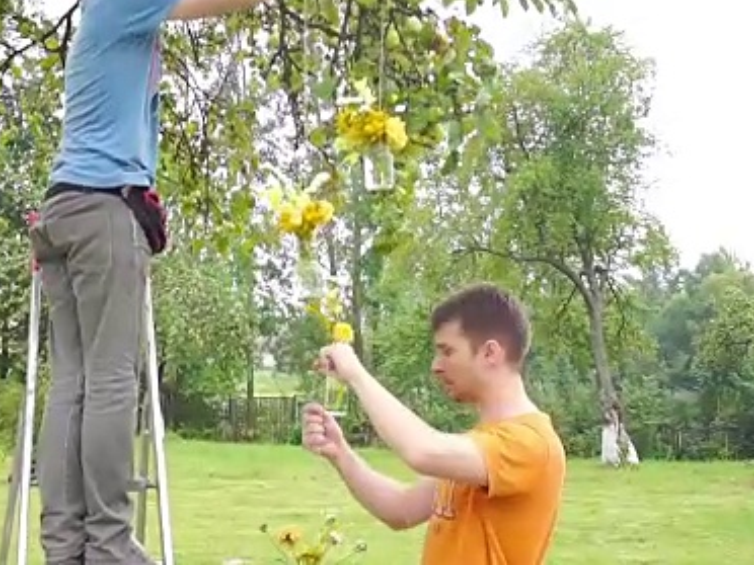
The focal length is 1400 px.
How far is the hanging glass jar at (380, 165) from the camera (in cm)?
220.1
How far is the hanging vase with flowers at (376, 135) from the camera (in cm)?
216.0
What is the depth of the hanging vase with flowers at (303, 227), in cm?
214.3
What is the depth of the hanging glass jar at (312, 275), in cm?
217.2
